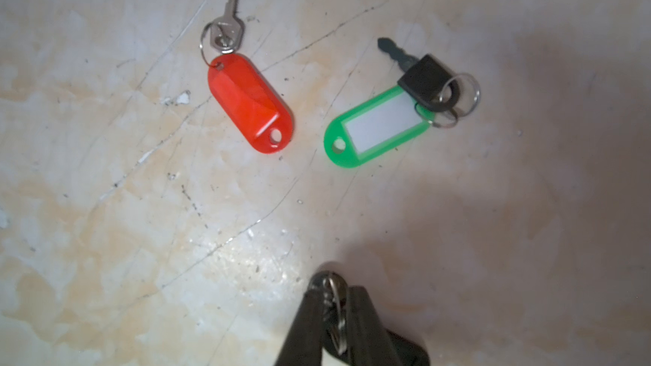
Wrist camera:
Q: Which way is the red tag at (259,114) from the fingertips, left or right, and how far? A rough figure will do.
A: Just about 3 cm left.
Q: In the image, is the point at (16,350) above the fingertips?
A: No.
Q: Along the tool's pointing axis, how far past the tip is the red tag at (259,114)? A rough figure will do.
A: Looks like 5 cm.
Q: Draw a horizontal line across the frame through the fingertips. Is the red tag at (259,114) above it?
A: Yes.
